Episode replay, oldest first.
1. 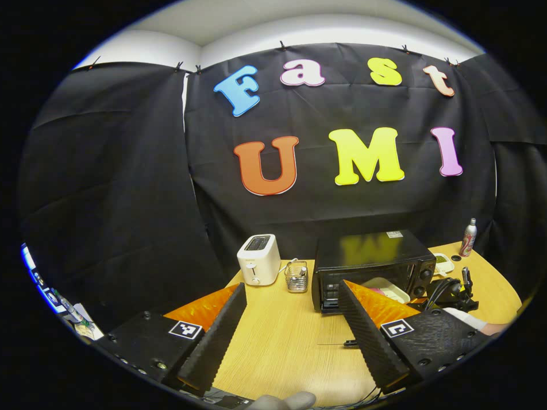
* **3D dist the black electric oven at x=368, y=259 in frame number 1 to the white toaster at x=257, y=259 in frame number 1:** 13.6 inches
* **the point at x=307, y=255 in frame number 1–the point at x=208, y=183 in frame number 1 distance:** 24.5 inches
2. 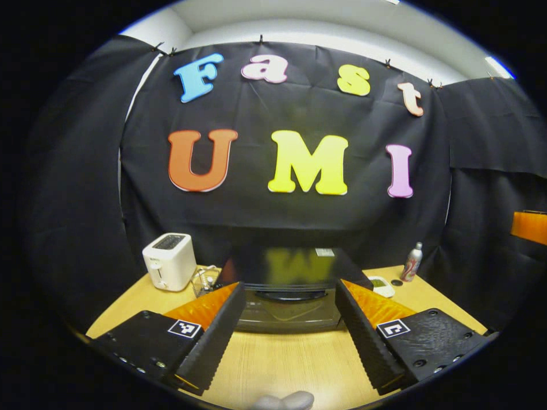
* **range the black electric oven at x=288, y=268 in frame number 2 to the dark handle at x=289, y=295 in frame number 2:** 3.6 inches
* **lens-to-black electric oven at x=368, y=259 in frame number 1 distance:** 15.2 inches
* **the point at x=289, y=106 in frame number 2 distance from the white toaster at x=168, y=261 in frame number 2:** 31.2 inches
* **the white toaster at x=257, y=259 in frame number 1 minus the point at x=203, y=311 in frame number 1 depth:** 19.1 inches
